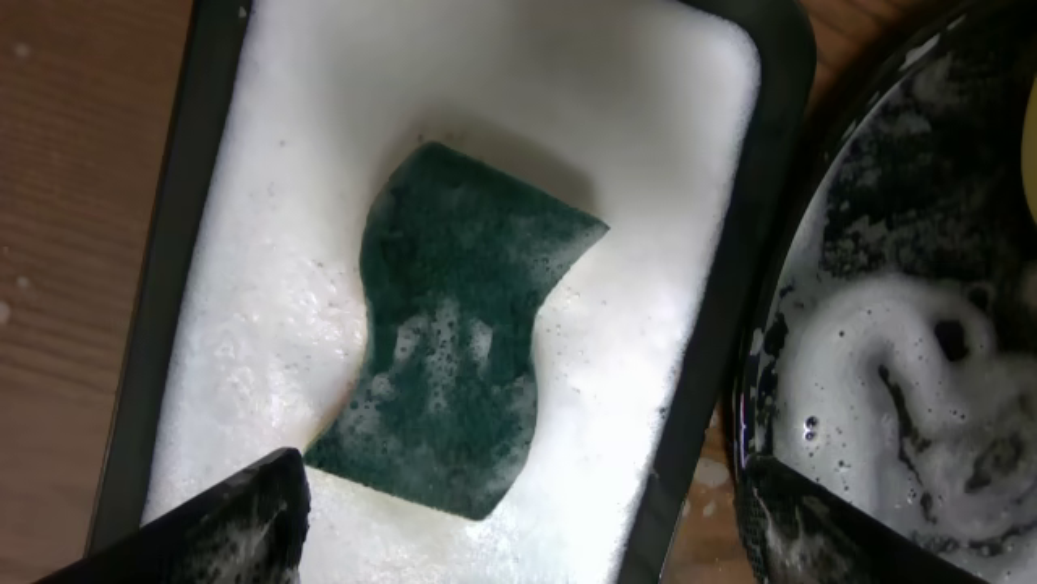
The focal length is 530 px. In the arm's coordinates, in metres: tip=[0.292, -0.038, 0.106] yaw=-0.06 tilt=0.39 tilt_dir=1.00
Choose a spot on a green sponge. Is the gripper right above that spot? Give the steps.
Green sponge: pixel (462, 349)
Going straight down, the gripper lands at: (471, 367)
Error right in the image ≈ -0.002 m
Error up in the image ≈ 0.007 m
Image right, in the arm's axes = (cos(yaw), sin(yaw)) = (cos(-0.06), sin(-0.06)) = (0.998, -0.060)
Image up, in the arm's axes = (-sin(yaw), cos(yaw)) = (0.060, 0.998)
Move = error right × image right + error up × image up = -0.002 × (0.998, -0.060) + 0.007 × (0.060, 0.998) = (-0.002, 0.007) m
Target = tip + move = (0.292, -0.038) + (-0.002, 0.007) = (0.290, -0.031) m
Distance to move = √((-0.002)² + 0.007²) = 0.007 m
Lined up (within 0.02 m)? 0.007 < 0.02, so yes
